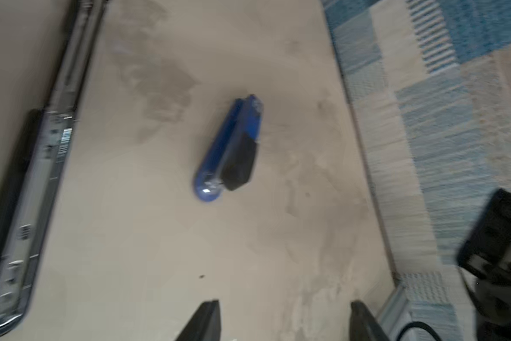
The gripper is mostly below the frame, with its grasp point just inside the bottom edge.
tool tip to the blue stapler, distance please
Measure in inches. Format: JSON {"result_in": 8.9}
